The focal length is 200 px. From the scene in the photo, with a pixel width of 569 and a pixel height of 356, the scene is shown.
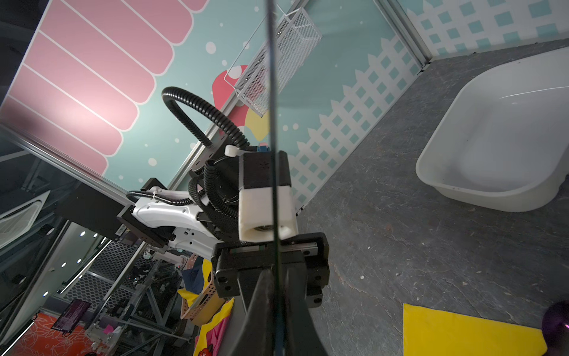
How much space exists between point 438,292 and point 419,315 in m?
0.043

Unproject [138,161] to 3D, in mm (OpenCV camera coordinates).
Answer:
(-496, -29, 700)

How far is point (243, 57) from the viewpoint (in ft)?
2.066

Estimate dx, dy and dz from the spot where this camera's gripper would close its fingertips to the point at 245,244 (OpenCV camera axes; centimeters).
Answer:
(-2.8, 0.9, 7.8)

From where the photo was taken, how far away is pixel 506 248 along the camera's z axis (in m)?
0.270

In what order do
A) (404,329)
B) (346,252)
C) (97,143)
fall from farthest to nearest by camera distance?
(97,143), (346,252), (404,329)

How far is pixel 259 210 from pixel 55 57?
2.817 ft

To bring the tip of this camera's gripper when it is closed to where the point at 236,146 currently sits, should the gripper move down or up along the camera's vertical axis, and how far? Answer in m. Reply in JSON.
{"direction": "up", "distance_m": 0.067}

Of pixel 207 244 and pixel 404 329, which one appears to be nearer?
pixel 404 329

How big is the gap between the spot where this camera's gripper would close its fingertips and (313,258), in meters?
0.093

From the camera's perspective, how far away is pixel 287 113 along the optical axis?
2.307 feet

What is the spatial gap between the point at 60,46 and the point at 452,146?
1026 mm

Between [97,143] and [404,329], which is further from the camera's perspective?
[97,143]

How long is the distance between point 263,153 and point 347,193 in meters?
0.520

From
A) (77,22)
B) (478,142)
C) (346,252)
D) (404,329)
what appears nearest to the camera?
(404,329)

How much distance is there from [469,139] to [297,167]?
0.491m

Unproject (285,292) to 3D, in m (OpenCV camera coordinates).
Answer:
(0.002, 0.045, 0.078)

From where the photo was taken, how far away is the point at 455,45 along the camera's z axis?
22.68 inches

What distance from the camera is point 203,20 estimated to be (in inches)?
23.20

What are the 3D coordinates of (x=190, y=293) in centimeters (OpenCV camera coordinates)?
(-36.2, 47.0, 81.0)

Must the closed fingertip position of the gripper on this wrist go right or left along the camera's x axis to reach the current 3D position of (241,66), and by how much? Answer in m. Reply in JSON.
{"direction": "left", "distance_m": 0.119}

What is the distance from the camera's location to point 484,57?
1.544 feet

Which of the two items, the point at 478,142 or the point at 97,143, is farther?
the point at 97,143

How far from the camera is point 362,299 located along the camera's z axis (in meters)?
0.383

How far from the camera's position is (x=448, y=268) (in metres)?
0.308

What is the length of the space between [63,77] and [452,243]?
3.398ft

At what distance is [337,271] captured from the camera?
46.7cm
